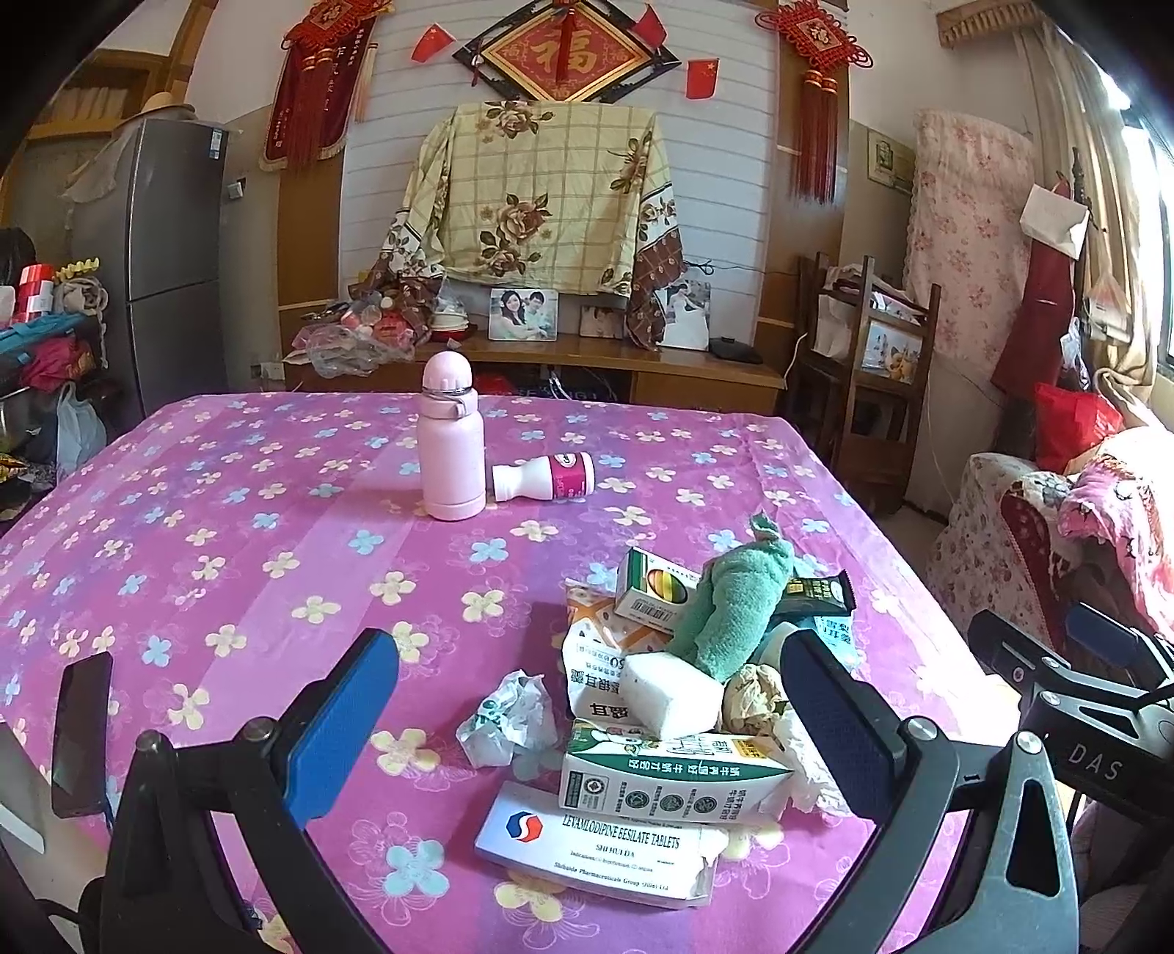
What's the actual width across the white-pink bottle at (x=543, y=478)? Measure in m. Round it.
Approx. 0.05 m.
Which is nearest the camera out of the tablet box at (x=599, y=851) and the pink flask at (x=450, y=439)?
The tablet box.
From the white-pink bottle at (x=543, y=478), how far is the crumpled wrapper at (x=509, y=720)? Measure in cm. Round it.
Approx. 29 cm.
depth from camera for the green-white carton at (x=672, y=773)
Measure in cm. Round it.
Approx. 19 cm.
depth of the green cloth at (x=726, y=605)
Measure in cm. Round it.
Approx. 27 cm.
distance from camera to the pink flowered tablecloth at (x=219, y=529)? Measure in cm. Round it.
Approx. 40 cm.
